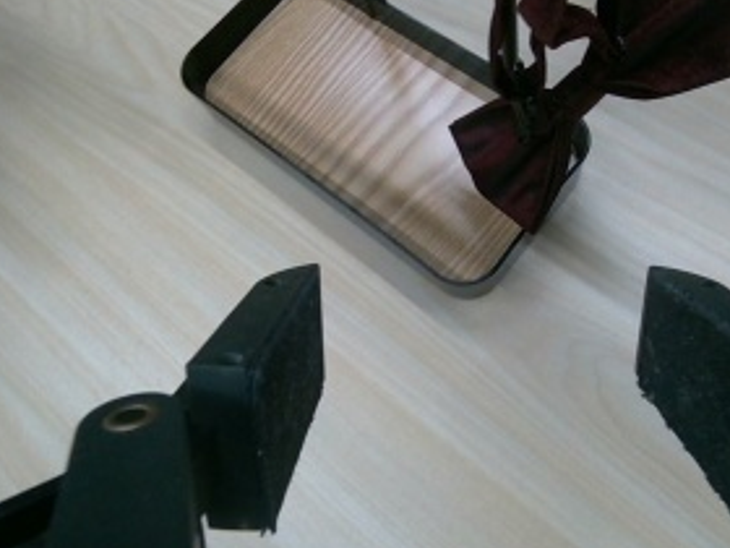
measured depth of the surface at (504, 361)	25 centimeters
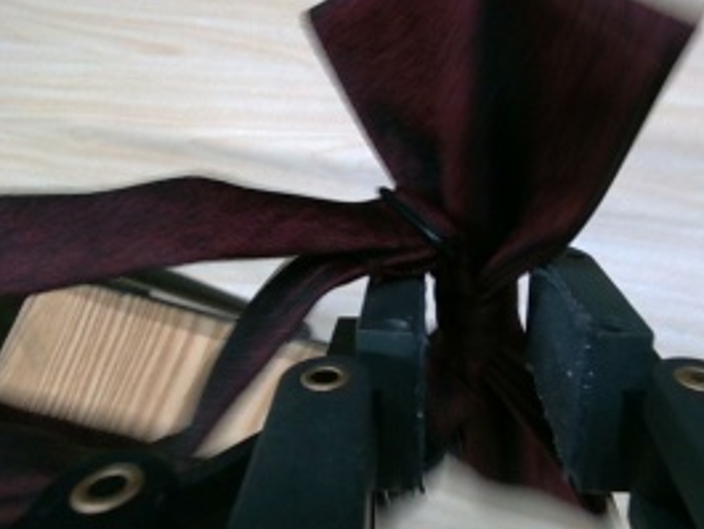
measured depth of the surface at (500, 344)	10 centimeters
